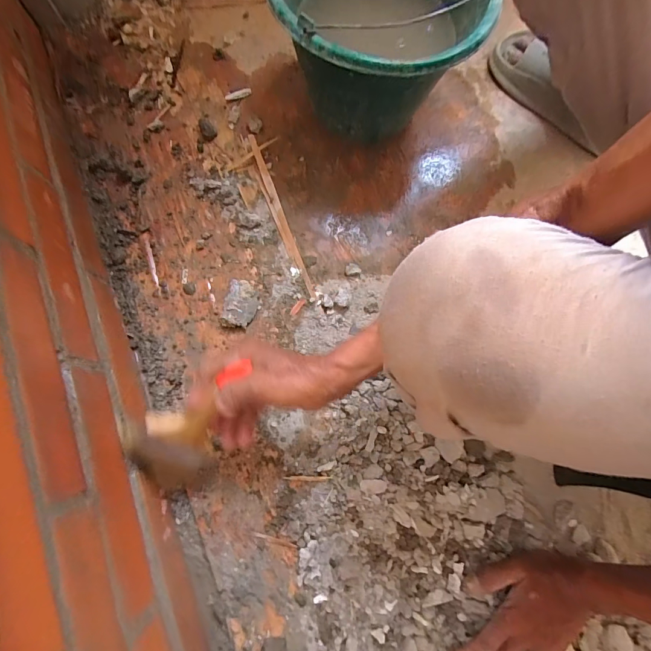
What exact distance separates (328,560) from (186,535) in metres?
0.178

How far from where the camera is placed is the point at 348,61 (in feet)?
1.282

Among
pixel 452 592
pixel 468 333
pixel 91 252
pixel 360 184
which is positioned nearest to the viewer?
pixel 468 333

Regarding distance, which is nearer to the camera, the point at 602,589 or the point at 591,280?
the point at 591,280

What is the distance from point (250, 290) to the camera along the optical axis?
499 mm

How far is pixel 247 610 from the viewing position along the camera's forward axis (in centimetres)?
43.0

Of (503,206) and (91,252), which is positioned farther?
(503,206)

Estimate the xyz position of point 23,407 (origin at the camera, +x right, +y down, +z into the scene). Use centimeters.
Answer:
(-22.8, 6.2, 27.6)

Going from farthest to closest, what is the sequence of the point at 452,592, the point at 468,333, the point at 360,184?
the point at 360,184
the point at 452,592
the point at 468,333

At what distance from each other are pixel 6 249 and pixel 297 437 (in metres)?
0.357

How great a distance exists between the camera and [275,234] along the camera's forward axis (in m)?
0.529

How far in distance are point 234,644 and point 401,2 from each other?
0.853 m

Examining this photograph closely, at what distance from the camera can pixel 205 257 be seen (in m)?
0.520

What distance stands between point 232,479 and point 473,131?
24.60 inches

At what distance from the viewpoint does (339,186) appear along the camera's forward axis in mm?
545

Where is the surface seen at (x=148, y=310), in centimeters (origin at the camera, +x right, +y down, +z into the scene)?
(-24.2, -2.0, 50.2)

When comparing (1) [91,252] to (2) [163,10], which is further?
(2) [163,10]

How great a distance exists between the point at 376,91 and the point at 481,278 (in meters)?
0.387

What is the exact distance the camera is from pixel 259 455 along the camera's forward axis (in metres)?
0.466

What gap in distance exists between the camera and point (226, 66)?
0.597 metres

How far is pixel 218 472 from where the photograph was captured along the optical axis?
0.463m

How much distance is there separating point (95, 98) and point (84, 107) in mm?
21

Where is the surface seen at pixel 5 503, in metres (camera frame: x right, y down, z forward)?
(-0.200, 0.112, 0.230)
